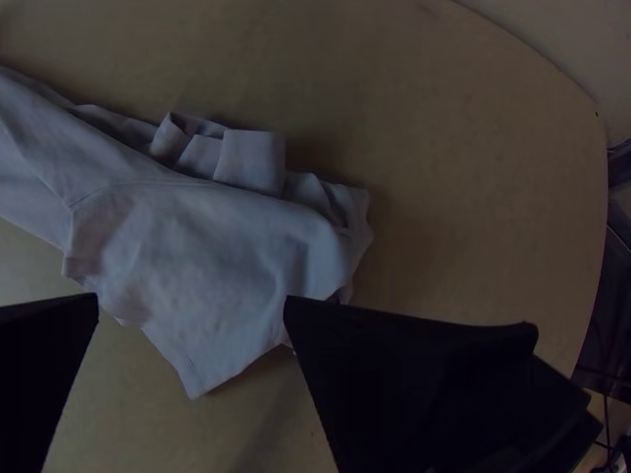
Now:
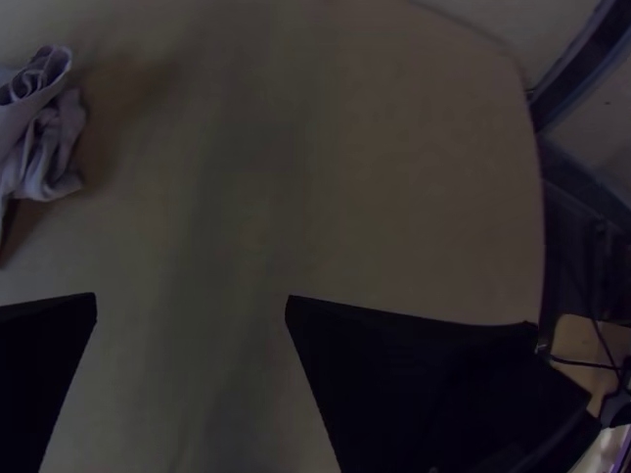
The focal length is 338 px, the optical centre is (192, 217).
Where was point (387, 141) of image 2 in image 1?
[473, 215]
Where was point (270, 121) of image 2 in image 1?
[356, 175]
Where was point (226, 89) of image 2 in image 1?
[311, 124]
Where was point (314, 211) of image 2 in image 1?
[384, 288]
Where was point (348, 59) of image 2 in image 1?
[449, 102]
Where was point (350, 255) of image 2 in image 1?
hidden
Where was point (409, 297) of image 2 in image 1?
hidden
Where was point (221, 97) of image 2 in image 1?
[304, 134]
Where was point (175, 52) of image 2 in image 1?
[254, 63]
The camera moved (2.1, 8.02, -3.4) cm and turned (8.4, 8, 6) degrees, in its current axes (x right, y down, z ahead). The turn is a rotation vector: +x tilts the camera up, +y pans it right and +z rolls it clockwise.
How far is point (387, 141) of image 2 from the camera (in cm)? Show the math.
Match in image 1: (473, 215)
Lens distortion: too large to triangulate
Depth ≈ 27.5 cm
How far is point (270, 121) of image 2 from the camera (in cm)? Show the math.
Match in image 1: (356, 175)
Lens distortion: too large to triangulate
Depth ≈ 29.7 cm
